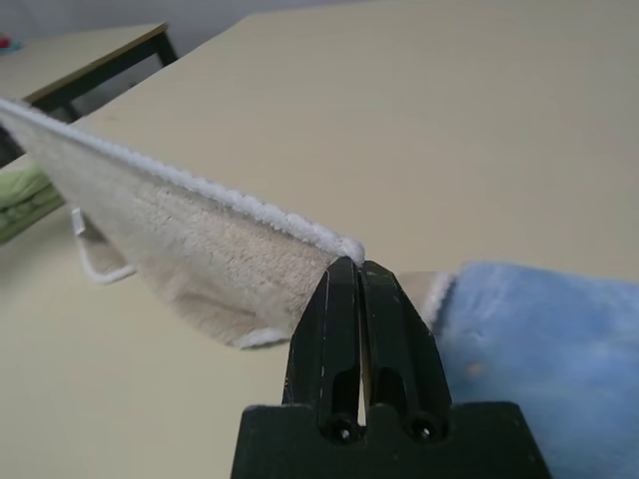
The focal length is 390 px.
Along the camera's viewing axis, the point at (x=473, y=201) is 374 mm out.
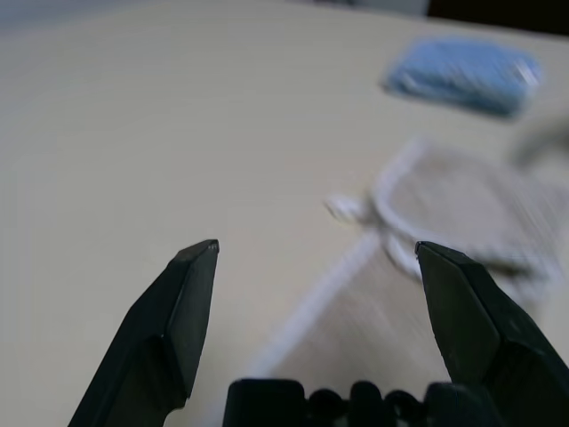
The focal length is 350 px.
Along the camera's viewing axis, the point at (x=147, y=44) is 653 mm out.
